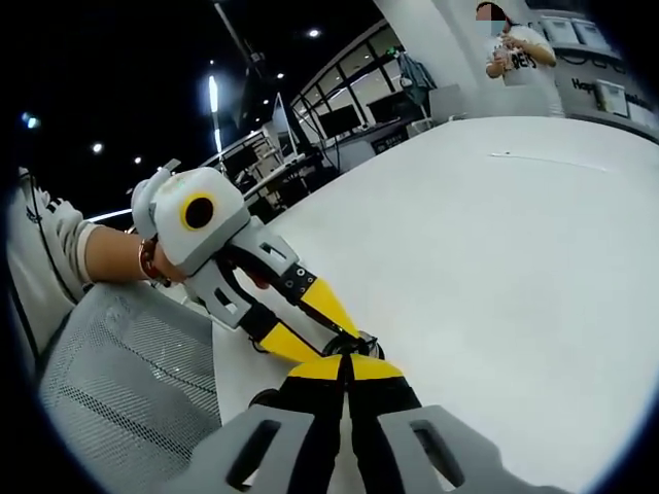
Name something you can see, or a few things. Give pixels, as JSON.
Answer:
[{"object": "thin black rubber ring", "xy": [359, 343]}]

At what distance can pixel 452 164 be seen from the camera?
1.200 feet

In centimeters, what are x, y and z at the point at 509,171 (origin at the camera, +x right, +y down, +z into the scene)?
(26.9, -12.9, 24.9)

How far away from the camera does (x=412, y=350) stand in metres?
0.131

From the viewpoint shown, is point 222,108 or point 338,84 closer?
point 222,108

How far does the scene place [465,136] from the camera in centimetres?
50.6

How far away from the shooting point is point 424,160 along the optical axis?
17.90 inches

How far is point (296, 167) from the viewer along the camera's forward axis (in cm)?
70.6

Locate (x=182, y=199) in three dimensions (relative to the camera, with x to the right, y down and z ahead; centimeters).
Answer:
(-10.4, -3.6, 11.5)

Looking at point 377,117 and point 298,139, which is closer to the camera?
point 298,139

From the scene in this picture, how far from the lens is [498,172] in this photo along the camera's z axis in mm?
262

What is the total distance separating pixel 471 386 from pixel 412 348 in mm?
50

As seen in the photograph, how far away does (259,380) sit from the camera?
162 mm

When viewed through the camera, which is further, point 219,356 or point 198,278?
point 219,356

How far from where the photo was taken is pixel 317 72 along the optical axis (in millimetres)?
3446

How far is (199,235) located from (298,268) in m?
0.078

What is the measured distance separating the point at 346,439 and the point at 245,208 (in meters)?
0.181

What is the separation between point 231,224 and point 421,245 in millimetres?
182
